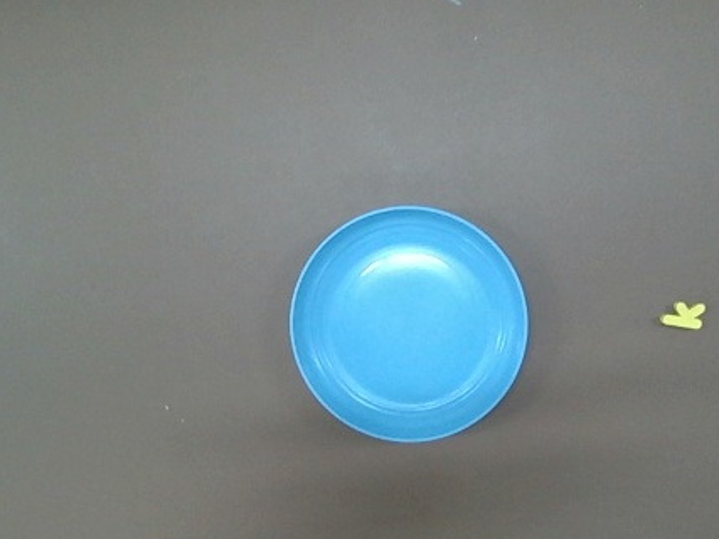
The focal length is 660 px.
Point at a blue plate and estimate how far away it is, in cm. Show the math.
Pixel: (410, 324)
Endpoints: (290, 324), (527, 324)
Size in the image = 527 − 290 = 237 px
True size ≈ 19.7 cm
Distance from the camera = focal length × true size / size in the image = 660 × 19.7 / 237 = 54.9 cm
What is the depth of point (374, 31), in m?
0.544
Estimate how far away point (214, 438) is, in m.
0.583
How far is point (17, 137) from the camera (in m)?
0.563
